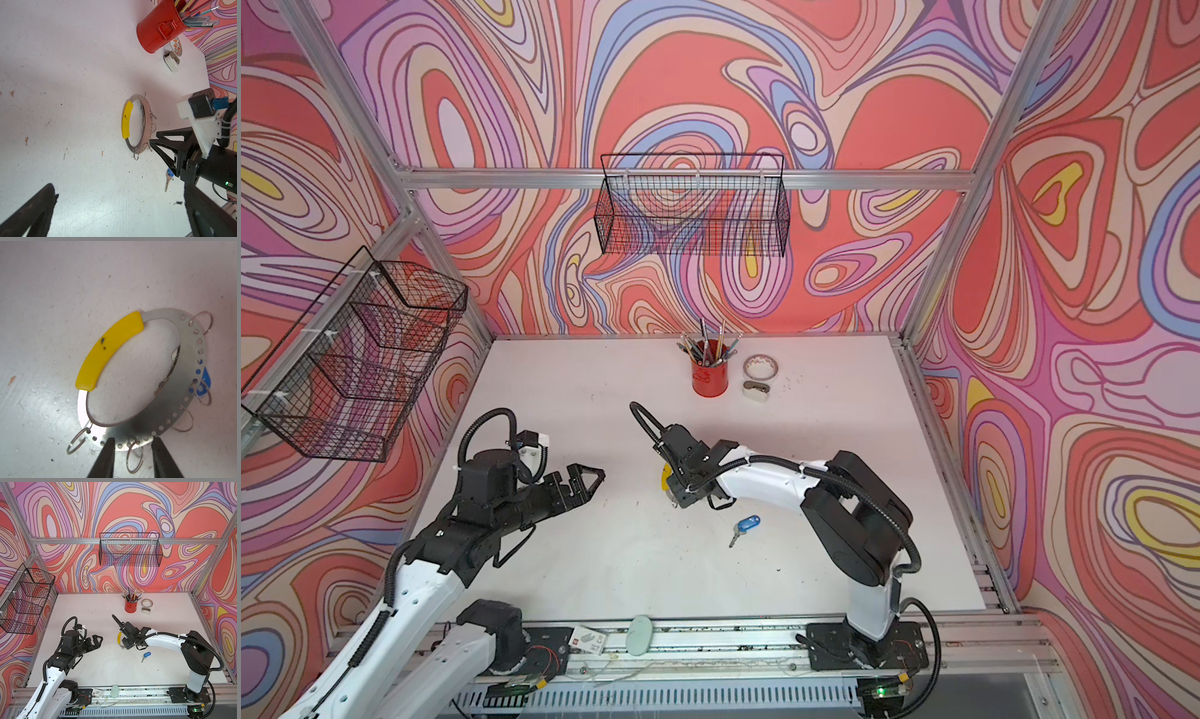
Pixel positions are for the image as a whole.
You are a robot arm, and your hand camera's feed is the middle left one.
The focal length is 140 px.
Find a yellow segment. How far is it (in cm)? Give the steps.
Position in the image: (110, 346)
Endpoints: (76, 388), (139, 312)
Apparent span = √((139 - 76)² + (388 - 312)²) = 99 px
Actual span ≈ 8.5 cm
Distance = focal length × actual span / apparent span = 140 × 8.5 / 99 = 12.0 cm
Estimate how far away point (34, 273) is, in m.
0.126
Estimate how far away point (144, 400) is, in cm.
13.0
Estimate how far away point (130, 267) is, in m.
0.129
